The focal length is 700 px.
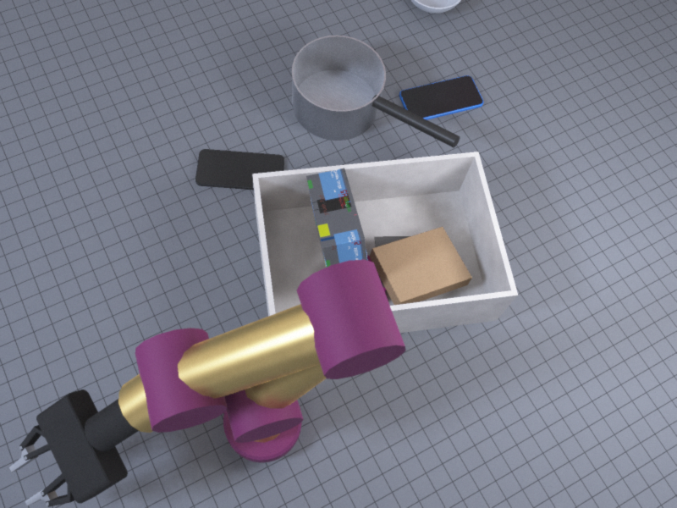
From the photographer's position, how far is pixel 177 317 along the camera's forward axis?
45.44 inches

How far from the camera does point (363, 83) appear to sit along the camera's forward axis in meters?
1.372

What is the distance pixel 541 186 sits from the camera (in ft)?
4.288

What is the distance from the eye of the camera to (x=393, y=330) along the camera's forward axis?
71.7 cm

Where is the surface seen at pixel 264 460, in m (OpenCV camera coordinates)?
(-0.110, 0.305, 1.044)

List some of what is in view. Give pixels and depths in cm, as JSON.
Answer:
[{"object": "phone", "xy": [442, 97], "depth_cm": 136.5}, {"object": "box", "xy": [336, 218], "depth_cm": 107.8}, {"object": "pot", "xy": [345, 87], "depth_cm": 136.4}]

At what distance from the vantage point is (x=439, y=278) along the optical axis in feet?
3.779

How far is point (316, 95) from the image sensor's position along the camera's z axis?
135.2cm

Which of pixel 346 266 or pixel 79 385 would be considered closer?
pixel 346 266

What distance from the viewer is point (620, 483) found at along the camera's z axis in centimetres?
109.3

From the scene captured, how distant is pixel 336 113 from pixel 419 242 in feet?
0.894

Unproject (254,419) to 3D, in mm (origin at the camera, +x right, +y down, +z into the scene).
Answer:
(-103, 202, 858)

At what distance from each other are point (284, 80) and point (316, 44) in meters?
0.104

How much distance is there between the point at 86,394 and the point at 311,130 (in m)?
0.634

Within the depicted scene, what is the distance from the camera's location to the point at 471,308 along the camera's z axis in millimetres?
1109

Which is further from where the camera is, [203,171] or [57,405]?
[203,171]

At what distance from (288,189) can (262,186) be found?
46 millimetres

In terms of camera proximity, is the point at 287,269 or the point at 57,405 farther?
the point at 287,269
